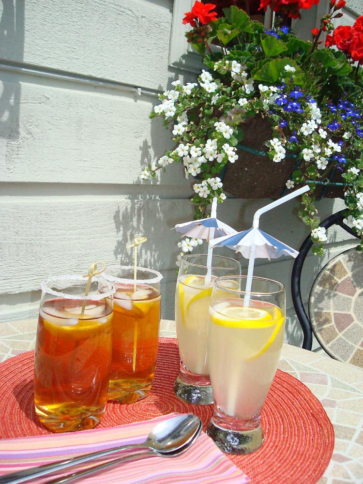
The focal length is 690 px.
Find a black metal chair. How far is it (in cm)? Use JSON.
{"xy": [297, 277], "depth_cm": 131.4}
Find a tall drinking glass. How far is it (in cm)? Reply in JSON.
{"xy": [243, 358], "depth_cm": 58.9}
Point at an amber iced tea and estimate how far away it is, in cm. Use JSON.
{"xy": [72, 362], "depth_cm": 58.0}
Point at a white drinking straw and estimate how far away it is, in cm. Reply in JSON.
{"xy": [256, 225], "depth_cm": 58.9}
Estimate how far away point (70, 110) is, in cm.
97.0
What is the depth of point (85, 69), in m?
0.971
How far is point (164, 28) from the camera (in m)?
1.064
